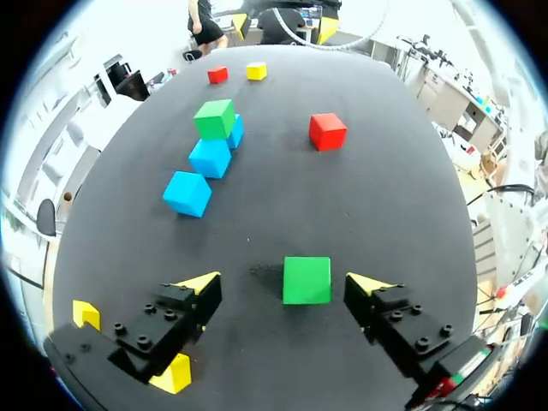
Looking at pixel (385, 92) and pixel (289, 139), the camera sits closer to pixel (289, 139).
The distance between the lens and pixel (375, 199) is 0.165 metres.
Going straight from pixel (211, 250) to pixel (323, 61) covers 0.514 metres.
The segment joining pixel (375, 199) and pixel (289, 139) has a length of 0.118 metres.
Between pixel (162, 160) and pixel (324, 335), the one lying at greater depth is pixel (162, 160).
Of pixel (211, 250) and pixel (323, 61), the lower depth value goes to pixel (211, 250).
